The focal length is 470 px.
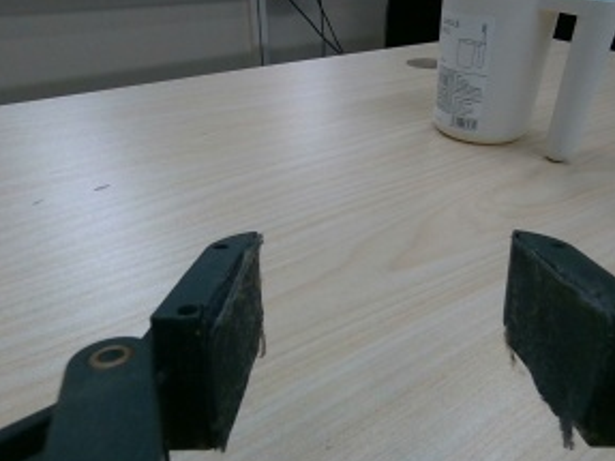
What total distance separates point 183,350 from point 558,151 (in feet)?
0.942

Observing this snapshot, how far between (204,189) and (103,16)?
1251 millimetres

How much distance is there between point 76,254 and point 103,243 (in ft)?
0.041

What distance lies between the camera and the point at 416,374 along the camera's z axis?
0.155 m

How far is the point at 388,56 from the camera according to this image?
1.752 ft

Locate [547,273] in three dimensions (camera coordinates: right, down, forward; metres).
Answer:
(0.044, 0.008, 0.082)

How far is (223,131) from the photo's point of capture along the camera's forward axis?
0.343m

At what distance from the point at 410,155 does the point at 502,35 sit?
0.090 meters

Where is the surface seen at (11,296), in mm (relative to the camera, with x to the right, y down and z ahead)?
(-118, 27, 197)

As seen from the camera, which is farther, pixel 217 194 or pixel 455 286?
pixel 217 194

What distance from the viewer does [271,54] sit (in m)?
1.539

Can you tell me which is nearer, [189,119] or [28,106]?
[189,119]

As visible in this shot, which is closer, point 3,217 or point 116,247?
point 116,247

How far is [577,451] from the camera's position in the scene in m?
0.129

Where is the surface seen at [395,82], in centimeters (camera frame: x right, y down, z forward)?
(8.6, -14.3, 44.6)

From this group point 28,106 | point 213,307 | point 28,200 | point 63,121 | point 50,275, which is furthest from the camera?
point 28,106

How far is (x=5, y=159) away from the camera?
308mm

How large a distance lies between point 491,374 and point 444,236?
0.083 metres

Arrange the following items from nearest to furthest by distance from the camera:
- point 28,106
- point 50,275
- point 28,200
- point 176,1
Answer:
point 50,275 < point 28,200 < point 28,106 < point 176,1

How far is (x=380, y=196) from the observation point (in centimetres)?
25.8

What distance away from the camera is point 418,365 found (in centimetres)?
15.9

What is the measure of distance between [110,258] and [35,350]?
54mm

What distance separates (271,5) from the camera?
1.454m
